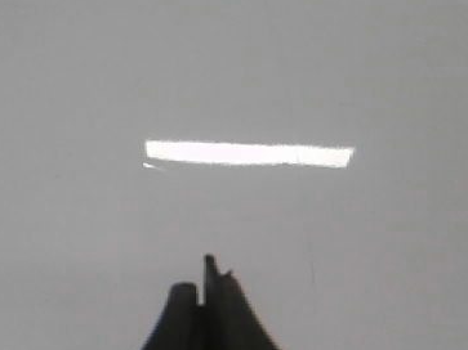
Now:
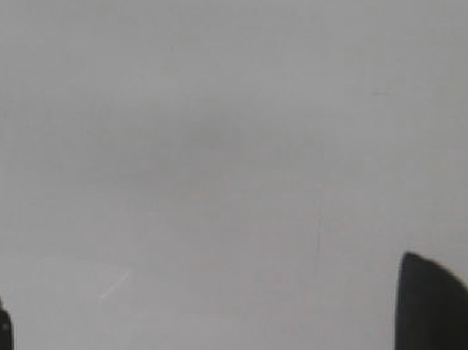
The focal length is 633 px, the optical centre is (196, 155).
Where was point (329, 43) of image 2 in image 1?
[286, 60]
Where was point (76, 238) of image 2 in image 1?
[46, 297]
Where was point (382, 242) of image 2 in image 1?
[379, 264]
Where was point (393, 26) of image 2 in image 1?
[344, 39]
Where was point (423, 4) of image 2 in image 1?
[367, 17]
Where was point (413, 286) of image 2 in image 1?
on the gripper
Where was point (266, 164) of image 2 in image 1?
[243, 188]
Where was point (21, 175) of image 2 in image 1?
out of view
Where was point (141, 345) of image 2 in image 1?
out of view
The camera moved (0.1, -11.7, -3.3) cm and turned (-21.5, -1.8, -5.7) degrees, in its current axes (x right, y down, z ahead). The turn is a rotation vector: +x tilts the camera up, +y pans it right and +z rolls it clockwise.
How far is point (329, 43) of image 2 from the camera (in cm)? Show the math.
In image 1: (286, 60)
Lens distortion: small
Without the rotation = (286, 60) rotated by (21.5, 1.8, 5.7) degrees = (344, -199)
Disparity in y = -199 − 43 = -242 px
Pixels from centre = -199 − 155 = -354 px
Depth = (focal length × move down − pixels from centre × move ahead) / disparity = (633 × (-11.7) − (-354) × (-3.3)) / (-242) = (-7406.1 − 1168.2) / (-242) = -8574.3 / (-242) = 35.4 cm
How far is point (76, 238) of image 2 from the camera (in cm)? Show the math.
In image 1: (46, 297)
Lens distortion: small
Without the rotation = (46, 297) rotated by (21.5, 1.8, 5.7) degrees = (67, 42)
Disparity in y = 42 − 238 = -196 px
Pixels from centre = 42 − 155 = -113 px
Depth = (focal length × move down − pixels from centre × move ahead) / disparity = (633 × (-11.7) − (-113) × (-3.3)) / (-196) = (-7406.1 − 372.9) / (-196) = -7779 / (-196) = 39.7 cm
